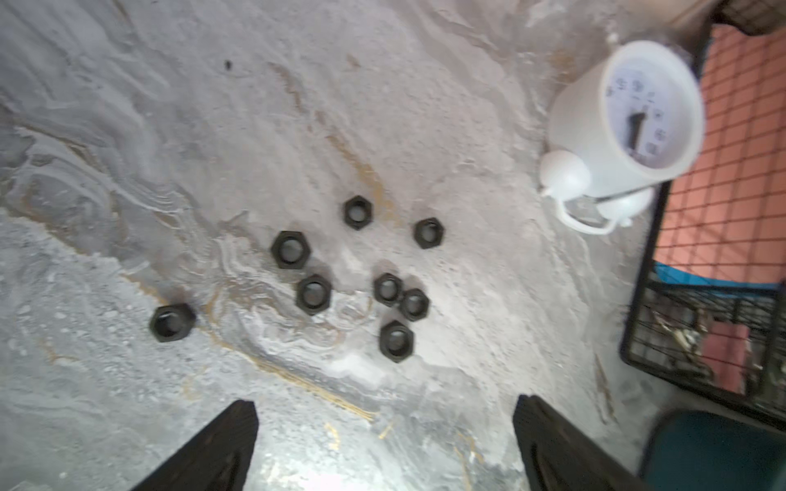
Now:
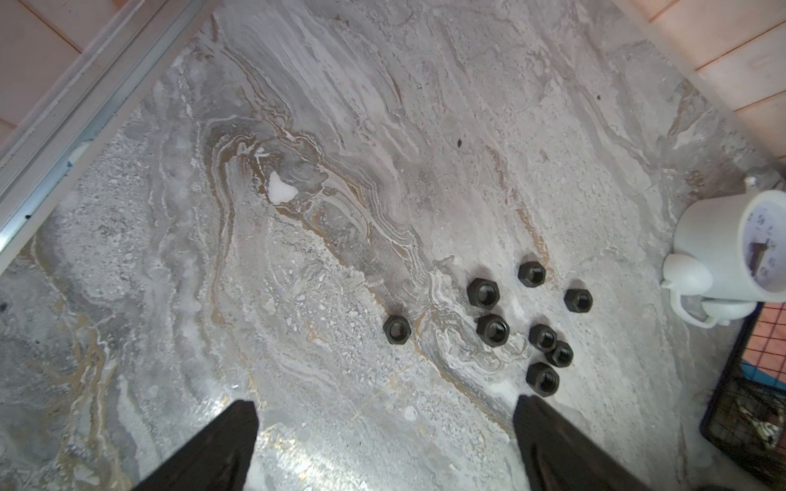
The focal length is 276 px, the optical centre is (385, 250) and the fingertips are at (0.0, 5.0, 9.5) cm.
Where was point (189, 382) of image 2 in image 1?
out of view
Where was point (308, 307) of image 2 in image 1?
[39, 320]
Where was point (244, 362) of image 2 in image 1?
out of view
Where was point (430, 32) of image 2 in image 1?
out of view
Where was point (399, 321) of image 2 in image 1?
[167, 311]
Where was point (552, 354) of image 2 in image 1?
[403, 307]
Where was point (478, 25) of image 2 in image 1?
out of view
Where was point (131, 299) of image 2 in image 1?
out of view
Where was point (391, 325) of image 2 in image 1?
[157, 318]
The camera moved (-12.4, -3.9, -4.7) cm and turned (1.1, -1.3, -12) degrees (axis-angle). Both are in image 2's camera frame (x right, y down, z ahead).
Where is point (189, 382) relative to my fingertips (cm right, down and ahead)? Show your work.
In image 1: out of view, so can't triangulate
Depth ~ 17.8 cm
Right of the camera ~ -12.7 cm
Down from the camera ~ 8.0 cm
From the fingertips = (right, down, depth) - fingertips = (-12.7, 8.0, 17.8) - (0.0, 5.0, 9.5) = (-12.7, 3.0, 8.3) cm
Between the fingers? no
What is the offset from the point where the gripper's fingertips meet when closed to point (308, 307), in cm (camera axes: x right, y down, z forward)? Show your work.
In image 1: (39, 320)
Lens distortion: small
Corrected for the turn = (39, 320) rotated by (-1.1, 1.3, 12) degrees = (47, 252)
Shift in x = 47 - 308 = -261 px
Pixels from centre = 47 - 385 = -338 px
Depth = (focal length * move right - pixels from centre * move ahead) / shift = (276 * (-12.4) - (-338) * (-4.7)) / (-261) = (-3422.4 - 1588.6) / (-261) = -5011 / (-261) = 19.2 cm
Right of the camera ~ -5.4 cm
Down from the camera ~ 3.7 cm
From the fingertips = (right, down, depth) - fingertips = (-5.4, 3.7, 19.2) - (0.0, 5.0, 9.5) = (-5.4, -1.3, 9.7) cm
Between the fingers? no
